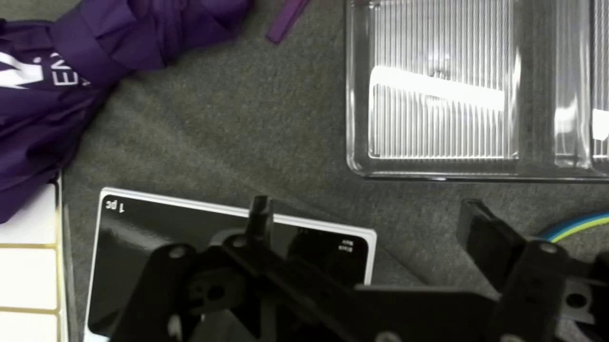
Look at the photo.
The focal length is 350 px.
Query: how far the black box @ (162, 223) from the surface at (132, 299)
Result: 15.9 cm
Query: Work out how far the black box @ (162, 223) is from the camera's viewpoint.
Result: 23.8 cm
Query: Camera-to-surface at (356, 300) range?
Result: 8.1 cm
Query: How far back from the lens is the surface at (124, 139)?
Result: 26.2 cm
